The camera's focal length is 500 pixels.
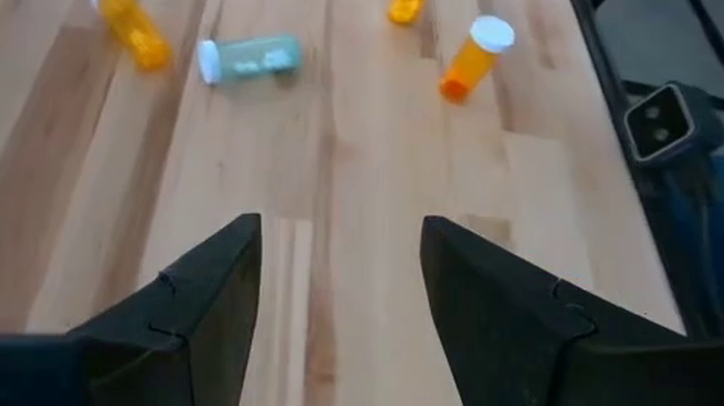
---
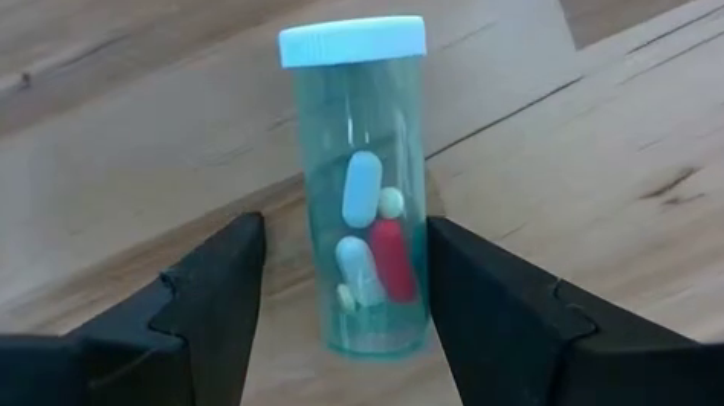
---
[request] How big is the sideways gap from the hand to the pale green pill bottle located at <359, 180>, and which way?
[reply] Right 1mm
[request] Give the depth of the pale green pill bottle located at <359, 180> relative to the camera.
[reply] 104mm
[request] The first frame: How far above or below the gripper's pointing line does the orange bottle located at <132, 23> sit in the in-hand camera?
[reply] Up 26mm
